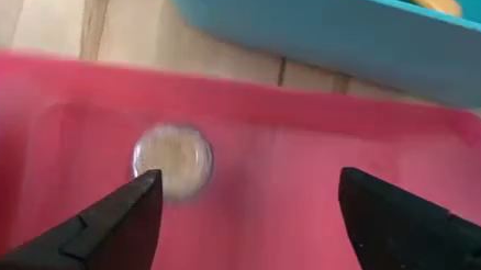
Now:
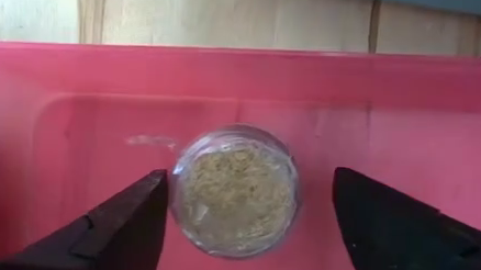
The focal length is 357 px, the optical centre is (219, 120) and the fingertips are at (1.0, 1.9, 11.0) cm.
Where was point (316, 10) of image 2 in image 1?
[245, 59]
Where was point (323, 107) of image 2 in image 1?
[246, 122]
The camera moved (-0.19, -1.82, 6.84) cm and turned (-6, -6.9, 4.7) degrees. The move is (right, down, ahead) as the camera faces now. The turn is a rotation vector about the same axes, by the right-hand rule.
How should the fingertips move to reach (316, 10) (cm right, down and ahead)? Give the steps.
Match in image 1: (245, 59)
Lens distortion: small
Corrected for the turn = (245, 59) rotated by (6, 6.9, -4.7) degrees = (283, 15)
Parallax in x = 283 - 316 = -33 px
Pixels from centre = 283 - 219 = 64 px
Depth = (focal length * move right - pixels from centre * move ahead) / parallax = (357 * (-0.19) - 64 * 6.84) / (-33) = (-67.83 - 437.76) / (-33) = -505.59 / (-33) = 15.3 cm
Right of the camera = (x - centre x) * depth / focal length = (316 - 219) * 15.3 / 357 = 4.2 cm
Down from the camera = (y - centre y) * depth / focal length = (10 - 120) * 15.3 / 357 = -4.7 cm
From the fingertips = (right, down, depth) - fingertips = (4.2, -4.7, 15.3) - (1.0, 1.9, 11.0) = (3.2, -6.6, 4.3) cm
Between the fingers? no
